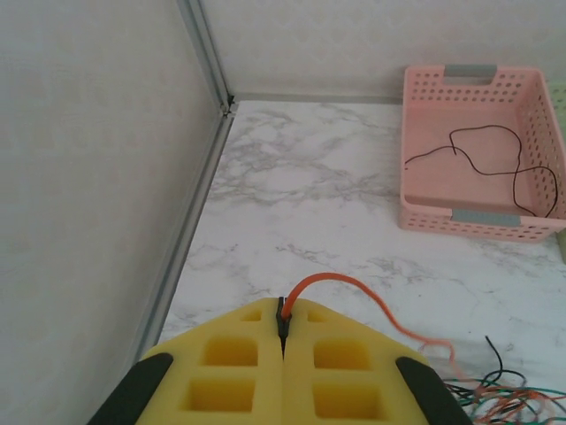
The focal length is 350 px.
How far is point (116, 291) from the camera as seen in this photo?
48.4 cm

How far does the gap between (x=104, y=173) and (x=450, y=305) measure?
1.606ft

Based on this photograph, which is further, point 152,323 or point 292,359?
point 152,323

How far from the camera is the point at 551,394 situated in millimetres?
398

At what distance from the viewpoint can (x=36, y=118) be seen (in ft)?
1.12

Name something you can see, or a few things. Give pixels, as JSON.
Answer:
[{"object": "orange cable", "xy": [373, 296]}]

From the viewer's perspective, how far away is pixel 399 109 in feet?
2.15

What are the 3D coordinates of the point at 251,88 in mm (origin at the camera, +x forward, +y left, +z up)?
(747, 65, 266)

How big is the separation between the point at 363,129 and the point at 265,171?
7.80 inches

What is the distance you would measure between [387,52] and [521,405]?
55.8 cm

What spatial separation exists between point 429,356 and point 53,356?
0.45 m

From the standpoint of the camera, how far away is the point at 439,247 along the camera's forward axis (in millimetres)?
506

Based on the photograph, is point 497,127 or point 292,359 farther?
point 497,127

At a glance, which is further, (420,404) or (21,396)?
(21,396)

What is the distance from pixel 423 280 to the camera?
48.5 centimetres

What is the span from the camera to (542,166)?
0.50m

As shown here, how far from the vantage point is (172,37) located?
57.2 centimetres

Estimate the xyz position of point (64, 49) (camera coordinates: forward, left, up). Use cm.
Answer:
(36.5, 23.3, 17.4)
